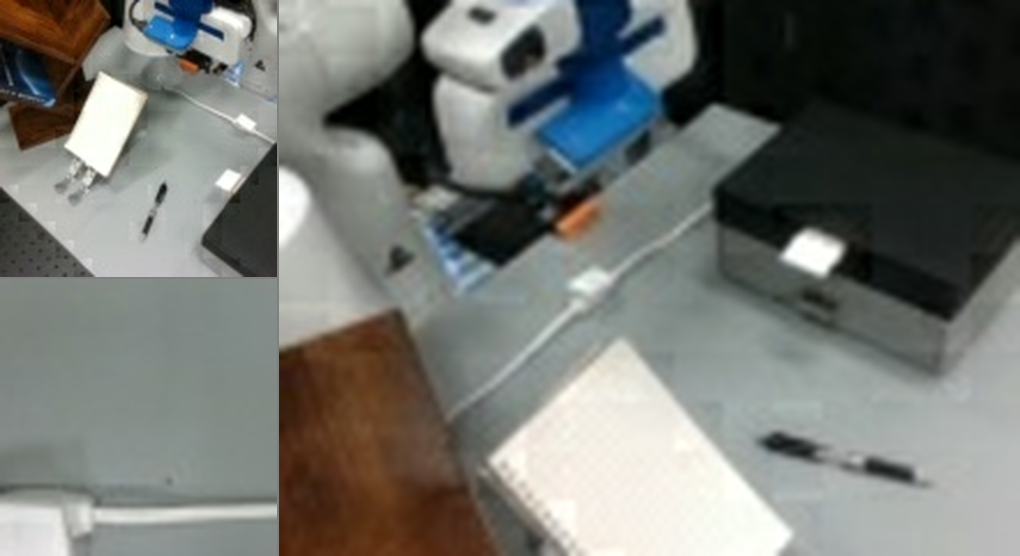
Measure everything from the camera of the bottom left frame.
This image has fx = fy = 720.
From the camera, how far is point (11, 525) in inches? Tell me briefly.
Looks like 13.1 inches.
In this picture, how far from the camera is the small white connector block at (26, 529) in inches? Tell me briefly.
Looks like 13.0 inches.
How far is the small white connector block at (26, 529) to point (40, 400) in inches? Tell me briefly.
My estimate is 2.3 inches.
